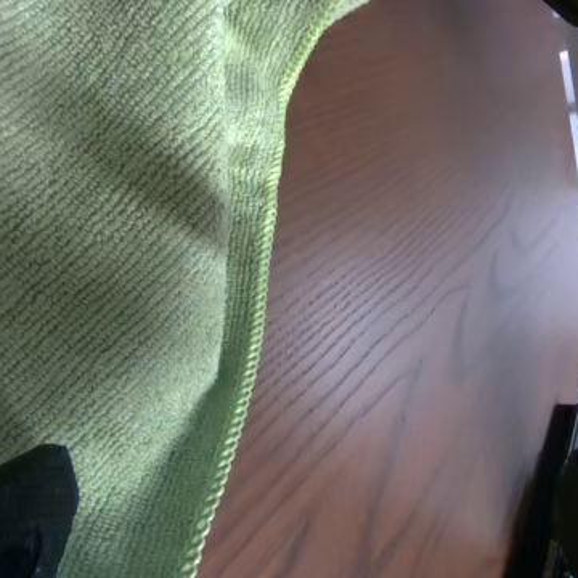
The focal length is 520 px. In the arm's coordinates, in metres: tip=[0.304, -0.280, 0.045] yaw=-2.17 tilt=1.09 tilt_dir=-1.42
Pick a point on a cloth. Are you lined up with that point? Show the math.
Cloth: pixel (37, 137)
Spot straight below the gripper: (137, 454)
Offset right in the picture: about -0.032 m
Offset up in the picture: about 0.068 m
Picture right, in the arm's axes = (cos(yaw), sin(yaw)) = (cos(-2.17), sin(-2.17)) = (-0.564, -0.826)
Picture up, in the arm's axes = (-sin(yaw), cos(yaw)) = (0.826, -0.564)
Move = offset right * picture right + offset up * picture up = -0.032 * (-0.564, -0.826) + 0.068 * (0.826, -0.564) = (0.074, -0.012) m
Target = tip + move = (0.304, -0.280) + (0.074, -0.012) = (0.378, -0.292) m
Distance to move = sqrt(0.074^2 + (-0.012)^2) = 0.075 m
Lined up (within 0.02 m)? 0.075 >= 0.02, so no
